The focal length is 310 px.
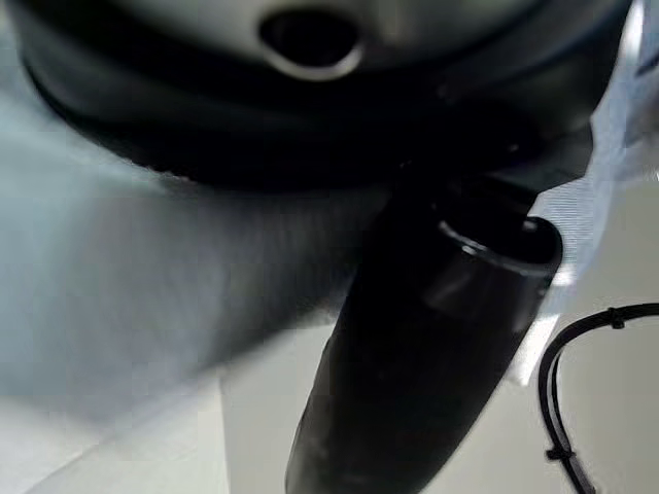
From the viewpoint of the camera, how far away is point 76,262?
0.064 meters

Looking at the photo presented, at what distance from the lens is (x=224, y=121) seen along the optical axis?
56mm

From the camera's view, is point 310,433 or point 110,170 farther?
point 310,433

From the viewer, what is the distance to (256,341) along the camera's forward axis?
0.072m

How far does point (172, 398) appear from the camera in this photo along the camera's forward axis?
71 mm

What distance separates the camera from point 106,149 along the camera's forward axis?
0.216 ft

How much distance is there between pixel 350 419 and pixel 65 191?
8.1 centimetres

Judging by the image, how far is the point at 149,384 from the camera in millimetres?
67

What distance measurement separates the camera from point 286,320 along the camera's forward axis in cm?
7.2

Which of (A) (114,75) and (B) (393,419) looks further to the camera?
(B) (393,419)

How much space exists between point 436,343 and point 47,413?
8.5cm

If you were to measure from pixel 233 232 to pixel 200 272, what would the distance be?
0.037ft

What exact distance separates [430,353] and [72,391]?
0.256ft

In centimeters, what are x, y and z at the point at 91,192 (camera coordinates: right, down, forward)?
(-5.2, -1.4, 6.4)

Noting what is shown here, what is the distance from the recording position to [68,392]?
68mm

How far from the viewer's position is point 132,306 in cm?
6.5

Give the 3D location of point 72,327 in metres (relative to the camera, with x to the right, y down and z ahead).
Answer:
(-0.056, 0.014, 0.064)

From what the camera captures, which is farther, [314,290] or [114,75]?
[314,290]

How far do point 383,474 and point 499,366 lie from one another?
0.041 meters

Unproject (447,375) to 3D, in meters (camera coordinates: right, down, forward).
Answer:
(0.021, 0.024, 0.064)

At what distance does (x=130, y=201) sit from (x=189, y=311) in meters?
0.026
